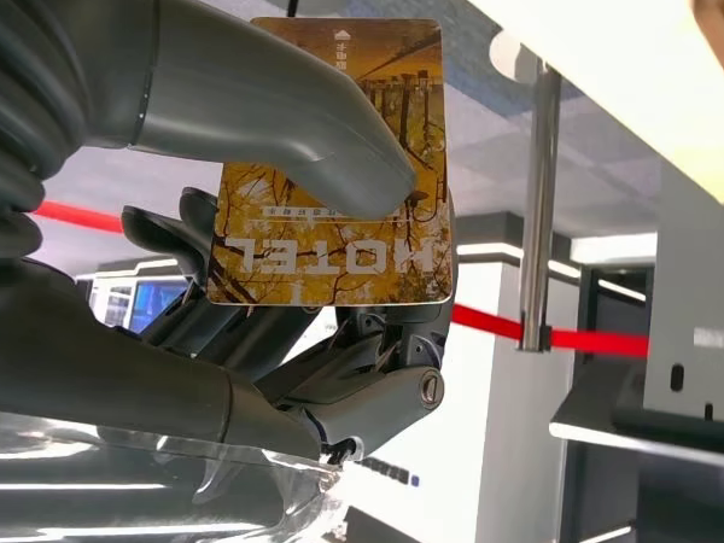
Question: From where this photo was taken, how far away is point (681,406), in m?
Answer: 0.831

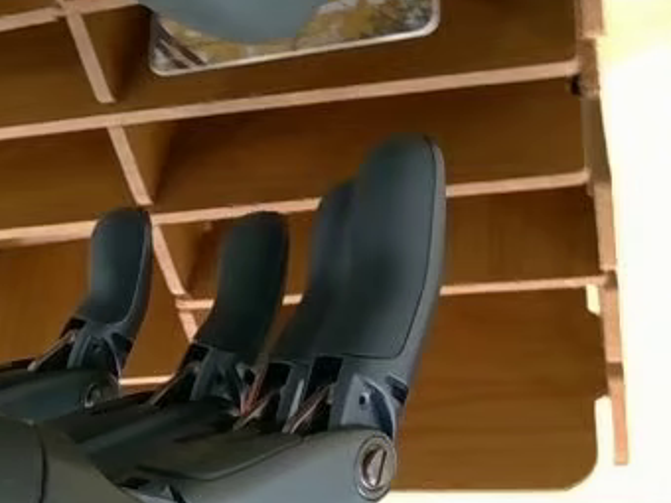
Question: From where this photo was taken, how far away is point (370,377), in m?
Answer: 0.138

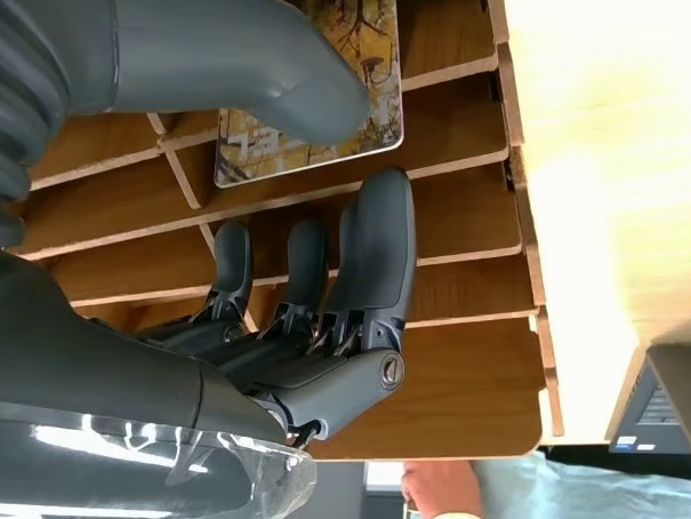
Question: From where this photo was taken, how far away is point (456,412), in m?
Answer: 0.195

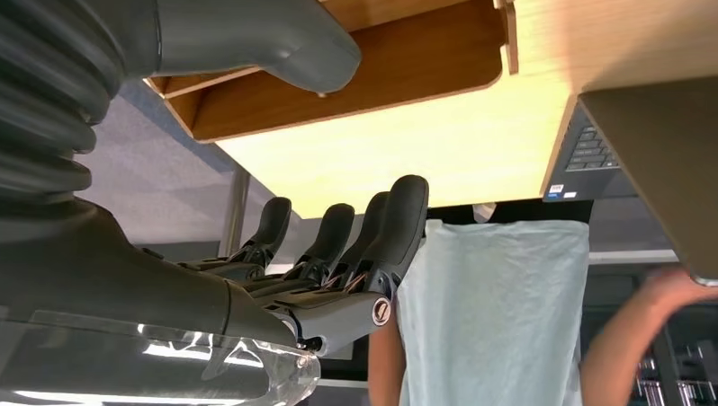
Question: From where this photo was taken, how far away is point (640,83), in m?
Answer: 0.392

